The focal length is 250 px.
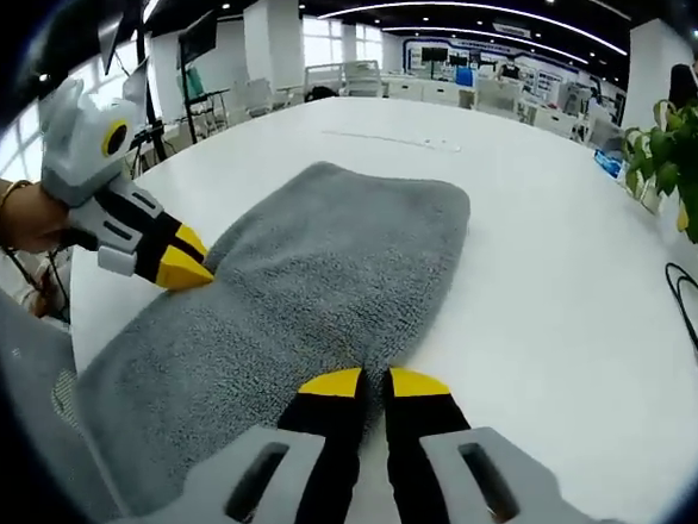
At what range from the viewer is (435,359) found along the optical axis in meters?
0.133

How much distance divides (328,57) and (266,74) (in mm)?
2265

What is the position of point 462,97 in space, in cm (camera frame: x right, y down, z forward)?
(114.9, -172.0, 201.2)

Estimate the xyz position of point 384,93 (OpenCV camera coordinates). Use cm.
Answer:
(37.6, -196.2, 244.4)

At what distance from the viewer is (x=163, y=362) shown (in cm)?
12.1

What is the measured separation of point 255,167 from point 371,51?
22.695ft

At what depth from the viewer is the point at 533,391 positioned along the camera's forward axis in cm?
10.4

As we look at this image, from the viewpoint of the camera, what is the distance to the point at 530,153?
0.396 m

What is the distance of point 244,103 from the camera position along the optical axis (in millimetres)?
2894

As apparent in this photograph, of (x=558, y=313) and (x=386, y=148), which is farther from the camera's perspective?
(x=386, y=148)

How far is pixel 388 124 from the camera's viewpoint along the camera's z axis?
1.710ft

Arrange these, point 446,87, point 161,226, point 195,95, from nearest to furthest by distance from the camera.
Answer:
point 161,226, point 195,95, point 446,87

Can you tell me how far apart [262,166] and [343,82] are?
2.809 meters

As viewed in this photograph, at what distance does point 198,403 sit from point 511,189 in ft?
1.251

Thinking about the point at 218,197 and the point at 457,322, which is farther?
the point at 218,197

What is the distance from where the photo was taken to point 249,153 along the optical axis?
1.453 feet

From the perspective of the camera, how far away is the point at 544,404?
96 mm

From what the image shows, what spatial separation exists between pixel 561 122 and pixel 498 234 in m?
2.540

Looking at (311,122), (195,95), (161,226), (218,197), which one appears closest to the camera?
(161,226)

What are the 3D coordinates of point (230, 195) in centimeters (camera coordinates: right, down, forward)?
(-16.1, -8.8, 30.7)

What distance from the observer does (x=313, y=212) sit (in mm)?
213

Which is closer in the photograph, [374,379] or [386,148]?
[374,379]

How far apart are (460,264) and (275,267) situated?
138 millimetres
